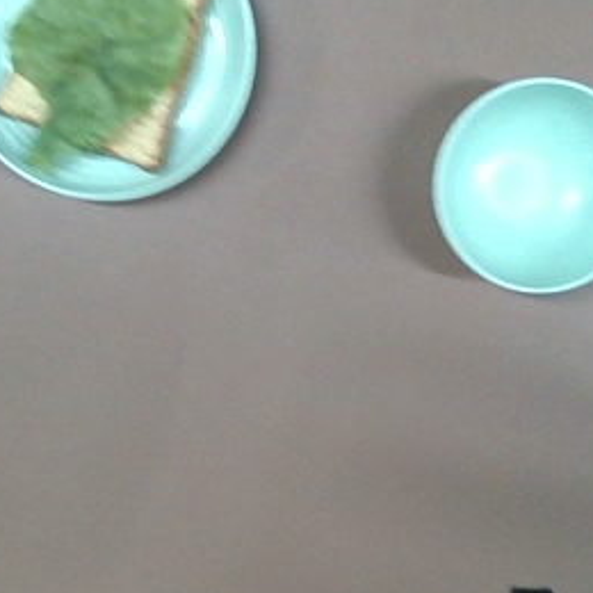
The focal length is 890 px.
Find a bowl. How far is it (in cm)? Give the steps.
Pixel: (541, 167)
Edge pixels: (542, 78), (542, 293)
Size in the image = 293 - 78 = 215 px
Real size ≈ 13.7 cm
Depth = focal length * real size / size in the image = 890 * 13.7 / 215 = 56.7 cm
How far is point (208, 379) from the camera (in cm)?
62.2
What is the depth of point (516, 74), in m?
0.60
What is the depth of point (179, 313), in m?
0.62
